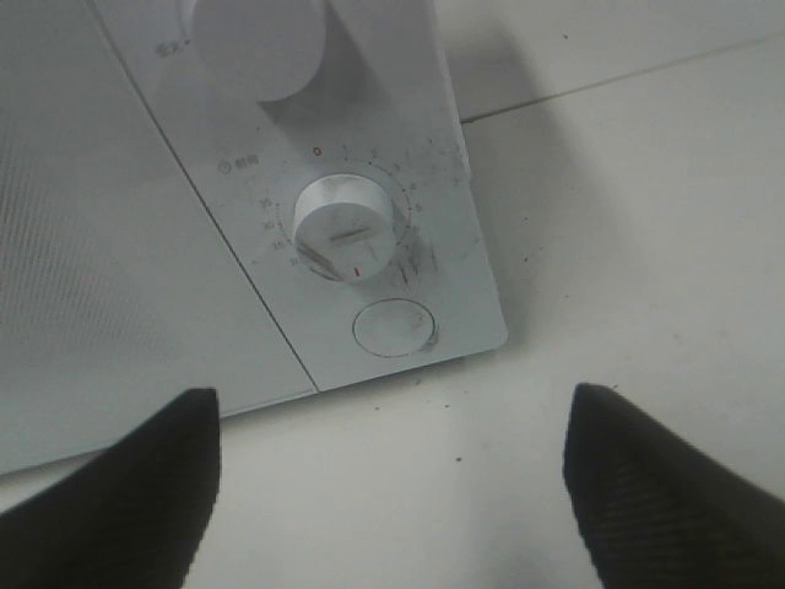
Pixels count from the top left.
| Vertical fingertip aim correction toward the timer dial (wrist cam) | up |
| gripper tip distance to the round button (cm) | 14.5 |
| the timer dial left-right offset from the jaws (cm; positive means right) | -1.4 |
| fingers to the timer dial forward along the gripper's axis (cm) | 10.0 |
